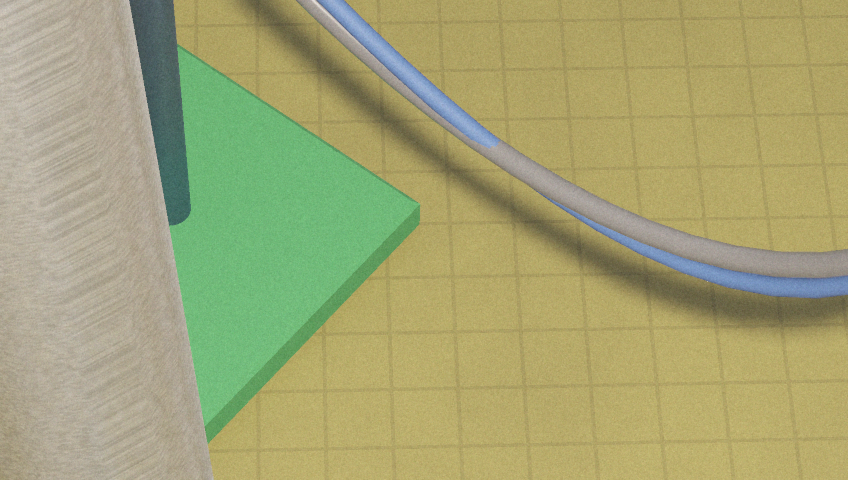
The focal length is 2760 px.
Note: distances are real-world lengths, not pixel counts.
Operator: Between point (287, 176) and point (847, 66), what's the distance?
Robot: 187 millimeters
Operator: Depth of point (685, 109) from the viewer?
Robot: 875 millimeters
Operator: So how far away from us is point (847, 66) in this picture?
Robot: 886 millimeters
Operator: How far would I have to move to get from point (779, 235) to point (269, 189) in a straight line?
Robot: 157 millimeters
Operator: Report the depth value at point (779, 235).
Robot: 849 millimeters
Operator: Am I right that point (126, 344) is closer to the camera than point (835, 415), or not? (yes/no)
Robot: yes
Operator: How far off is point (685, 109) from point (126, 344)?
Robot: 454 millimeters
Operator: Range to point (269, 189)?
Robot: 836 millimeters
